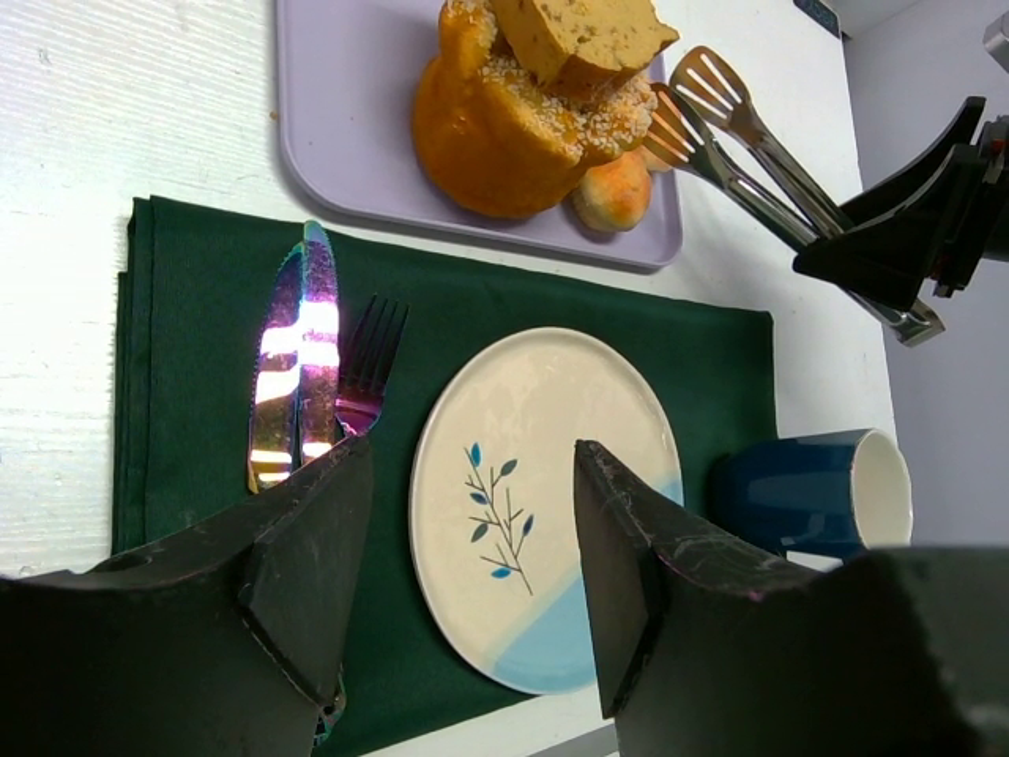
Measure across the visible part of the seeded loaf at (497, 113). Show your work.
Physical span ~ 11.0 cm
Opposite edges: (421, 76), (599, 164)
Apparent span = sqrt((599 - 421)**2 + (164 - 76)**2) = 199 px
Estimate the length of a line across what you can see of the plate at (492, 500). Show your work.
Physical span ~ 20.3 cm
Opposite edges: (459, 654), (610, 348)
Apparent span = sqrt((610 - 459)**2 + (654 - 348)**2) = 341 px
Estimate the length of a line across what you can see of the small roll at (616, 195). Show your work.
Physical span ~ 5.6 cm
Opposite edges: (578, 213), (650, 181)
Apparent span = sqrt((650 - 578)**2 + (213 - 181)**2) = 79 px
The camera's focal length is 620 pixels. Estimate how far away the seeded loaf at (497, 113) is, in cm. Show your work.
Distance = focal length * physical span / apparent span = 620 * 11.0 / 199 = 34.3 cm
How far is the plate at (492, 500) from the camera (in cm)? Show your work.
Distance = focal length * physical span / apparent span = 620 * 20.3 / 341 = 36.9 cm
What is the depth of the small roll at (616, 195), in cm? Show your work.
Distance = focal length * physical span / apparent span = 620 * 5.6 / 79 = 43.9 cm
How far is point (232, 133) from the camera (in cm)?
30.1
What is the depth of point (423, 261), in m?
0.338
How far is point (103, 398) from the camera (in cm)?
25.3
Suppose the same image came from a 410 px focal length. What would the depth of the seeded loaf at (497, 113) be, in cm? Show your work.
Distance = focal length * physical span / apparent span = 410 * 11.0 / 199 = 22.7 cm
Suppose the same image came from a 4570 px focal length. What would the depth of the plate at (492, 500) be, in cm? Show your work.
Distance = focal length * physical span / apparent span = 4570 * 20.3 / 341 = 272.1 cm
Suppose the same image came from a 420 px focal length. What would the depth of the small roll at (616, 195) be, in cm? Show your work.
Distance = focal length * physical span / apparent span = 420 * 5.6 / 79 = 29.8 cm
